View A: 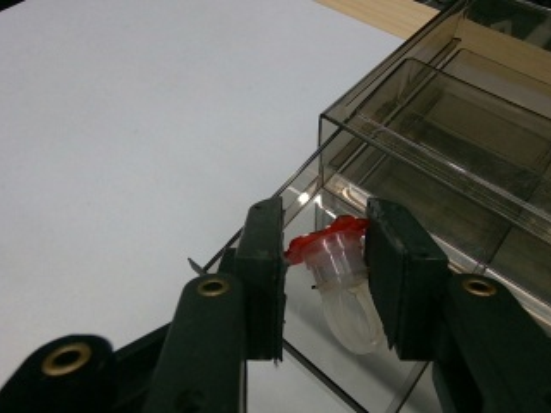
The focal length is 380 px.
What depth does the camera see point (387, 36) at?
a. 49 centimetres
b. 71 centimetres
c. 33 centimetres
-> c. 33 centimetres
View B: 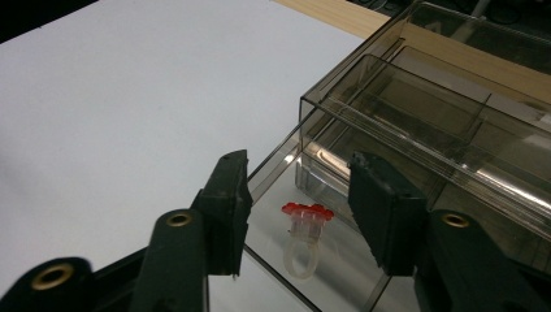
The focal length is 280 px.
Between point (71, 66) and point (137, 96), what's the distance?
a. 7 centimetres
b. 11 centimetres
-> b. 11 centimetres
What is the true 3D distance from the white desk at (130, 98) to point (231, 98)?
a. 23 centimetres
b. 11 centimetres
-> b. 11 centimetres
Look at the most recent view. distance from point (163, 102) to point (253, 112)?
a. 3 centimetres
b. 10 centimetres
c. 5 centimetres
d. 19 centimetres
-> b. 10 centimetres
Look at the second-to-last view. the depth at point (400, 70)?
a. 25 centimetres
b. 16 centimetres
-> b. 16 centimetres
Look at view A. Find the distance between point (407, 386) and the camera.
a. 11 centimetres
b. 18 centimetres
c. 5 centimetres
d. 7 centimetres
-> b. 18 centimetres
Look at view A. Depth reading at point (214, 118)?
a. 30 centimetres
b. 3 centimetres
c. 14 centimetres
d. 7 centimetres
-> a. 30 centimetres
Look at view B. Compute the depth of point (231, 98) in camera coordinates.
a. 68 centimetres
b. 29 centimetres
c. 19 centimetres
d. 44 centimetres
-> b. 29 centimetres
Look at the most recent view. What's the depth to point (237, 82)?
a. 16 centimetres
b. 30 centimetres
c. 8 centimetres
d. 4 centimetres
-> b. 30 centimetres
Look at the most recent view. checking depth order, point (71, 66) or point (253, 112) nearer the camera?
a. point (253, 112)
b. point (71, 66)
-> a. point (253, 112)
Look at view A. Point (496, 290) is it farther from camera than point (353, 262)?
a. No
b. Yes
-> a. No
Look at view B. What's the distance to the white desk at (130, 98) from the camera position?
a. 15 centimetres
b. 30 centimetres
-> b. 30 centimetres
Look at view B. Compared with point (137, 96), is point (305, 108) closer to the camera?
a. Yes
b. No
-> a. Yes
